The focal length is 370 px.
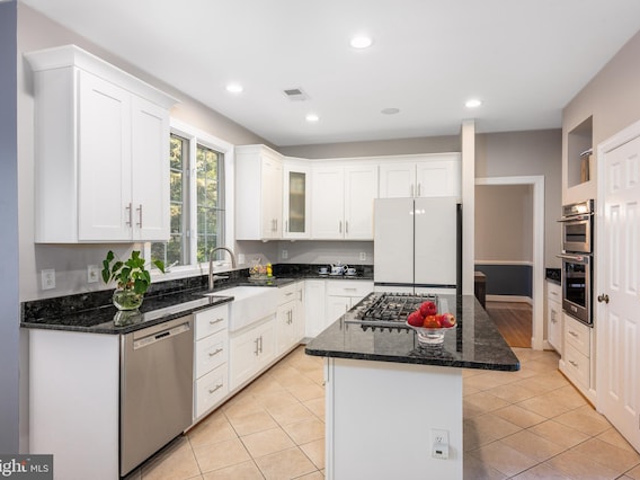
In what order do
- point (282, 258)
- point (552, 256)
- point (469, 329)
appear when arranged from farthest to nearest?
point (282, 258), point (552, 256), point (469, 329)

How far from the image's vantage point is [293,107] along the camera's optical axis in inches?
148

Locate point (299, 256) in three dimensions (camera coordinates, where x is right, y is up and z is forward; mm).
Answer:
(-286, -231, 5283)

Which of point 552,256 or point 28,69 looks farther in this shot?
point 552,256

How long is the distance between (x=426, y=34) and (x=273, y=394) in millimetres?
3029

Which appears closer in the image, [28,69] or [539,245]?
[28,69]

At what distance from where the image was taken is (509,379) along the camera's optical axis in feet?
11.6

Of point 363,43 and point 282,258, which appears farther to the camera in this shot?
point 282,258

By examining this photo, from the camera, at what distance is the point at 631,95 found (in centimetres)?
238

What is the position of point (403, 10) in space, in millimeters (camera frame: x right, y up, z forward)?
(486, 1319, 2123)

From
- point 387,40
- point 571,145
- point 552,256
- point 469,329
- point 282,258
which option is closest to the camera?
point 469,329

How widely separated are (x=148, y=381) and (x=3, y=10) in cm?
222

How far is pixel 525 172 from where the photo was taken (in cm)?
443

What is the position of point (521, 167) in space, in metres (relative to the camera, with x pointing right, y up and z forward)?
(2.46, 0.89, 4.45)

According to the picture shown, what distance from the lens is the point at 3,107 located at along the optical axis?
2.14m

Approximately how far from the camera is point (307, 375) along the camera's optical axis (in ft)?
12.2

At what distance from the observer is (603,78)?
2.79 m

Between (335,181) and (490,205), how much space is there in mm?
4451

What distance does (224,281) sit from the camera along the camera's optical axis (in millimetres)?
3938

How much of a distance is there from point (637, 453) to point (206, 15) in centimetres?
377

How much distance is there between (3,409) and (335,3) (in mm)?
2892

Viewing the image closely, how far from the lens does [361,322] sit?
6.47 ft

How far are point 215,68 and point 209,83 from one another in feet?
1.06
